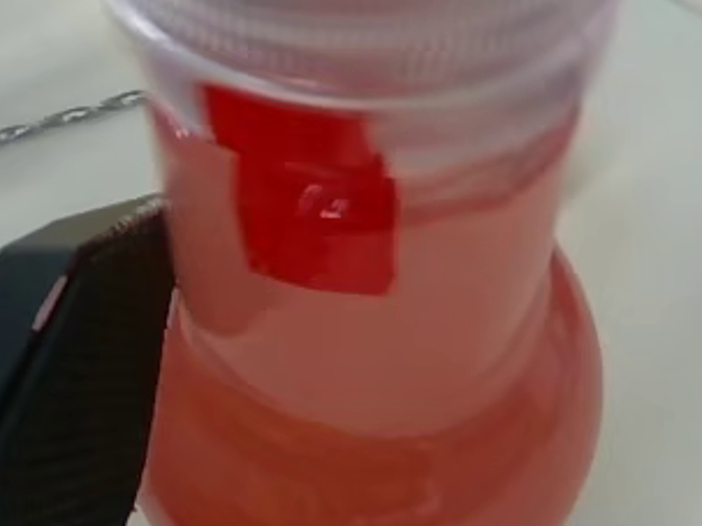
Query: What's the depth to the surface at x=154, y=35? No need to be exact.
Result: Roughly 7 cm.
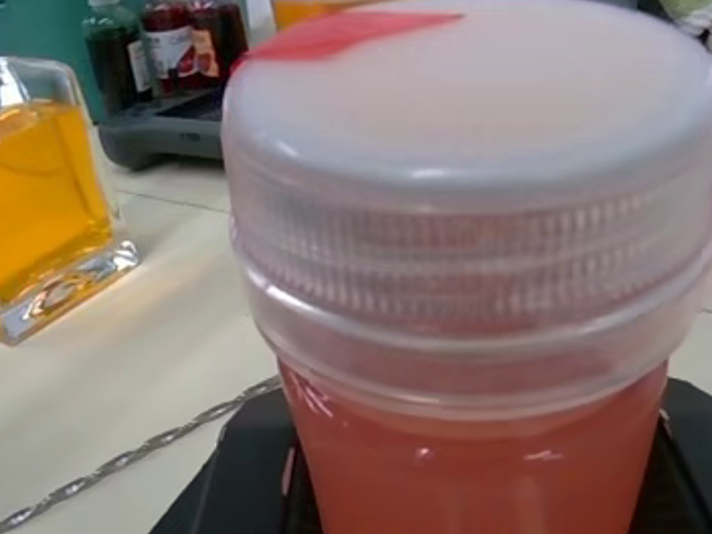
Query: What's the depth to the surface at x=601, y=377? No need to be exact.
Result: Roughly 6 cm.
